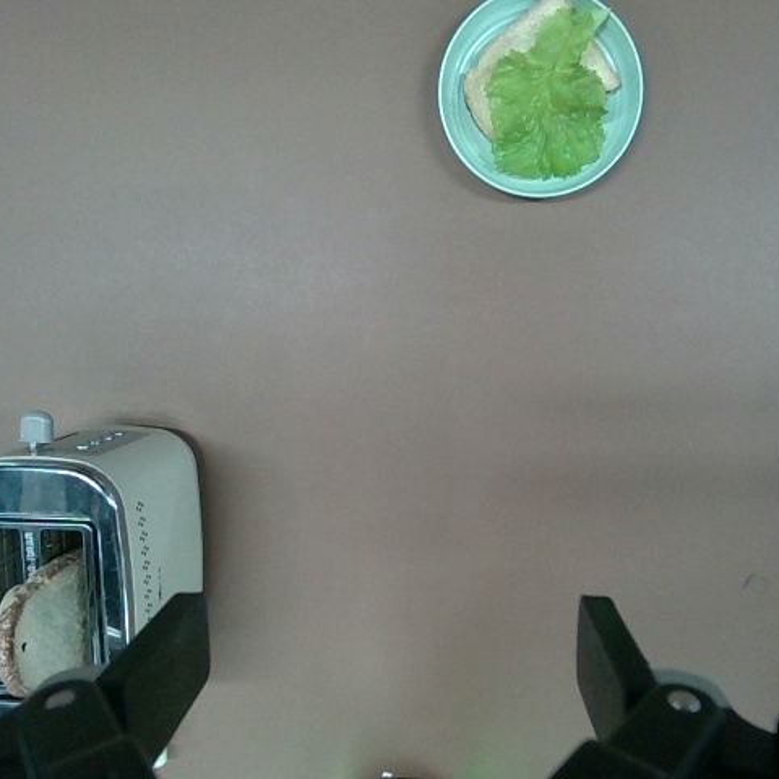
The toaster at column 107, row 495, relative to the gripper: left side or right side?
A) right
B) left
B) left
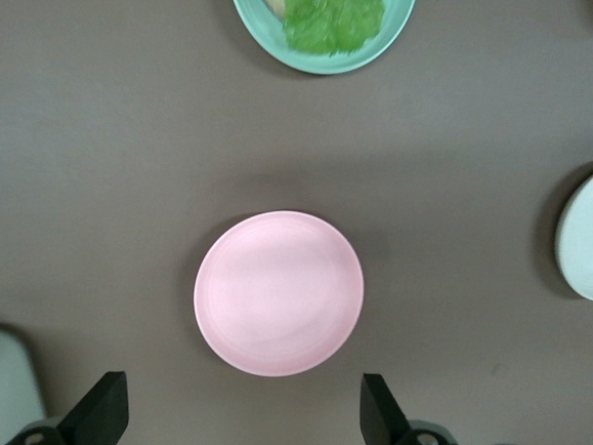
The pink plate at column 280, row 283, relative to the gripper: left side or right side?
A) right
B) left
A) right
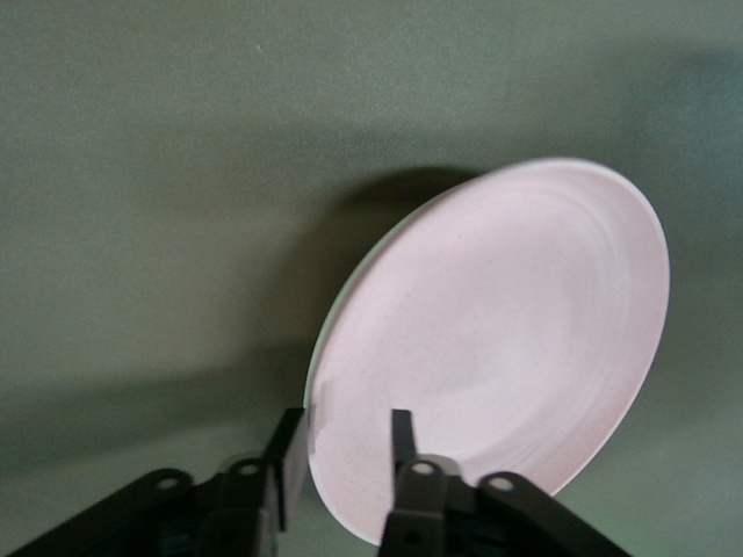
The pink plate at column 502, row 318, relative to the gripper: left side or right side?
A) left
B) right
B) right
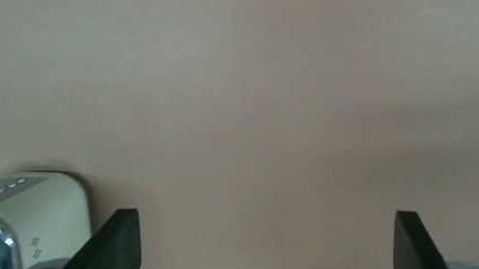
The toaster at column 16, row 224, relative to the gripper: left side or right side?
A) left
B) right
A) left
